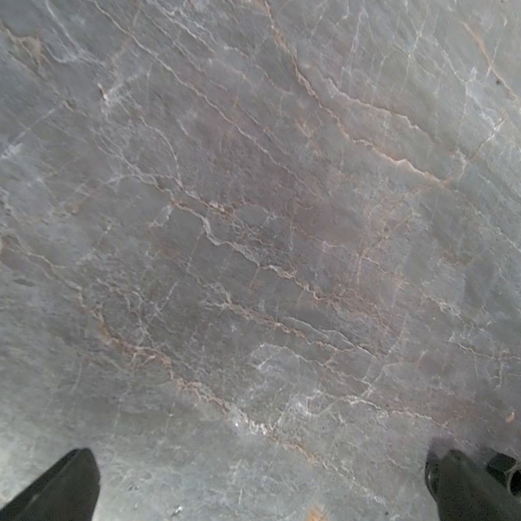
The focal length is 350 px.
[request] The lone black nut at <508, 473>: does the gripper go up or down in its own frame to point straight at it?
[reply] Down.
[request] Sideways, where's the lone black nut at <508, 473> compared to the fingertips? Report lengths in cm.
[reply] 14.0 cm to the right.
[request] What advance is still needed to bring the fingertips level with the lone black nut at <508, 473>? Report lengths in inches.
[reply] 2.5 in.
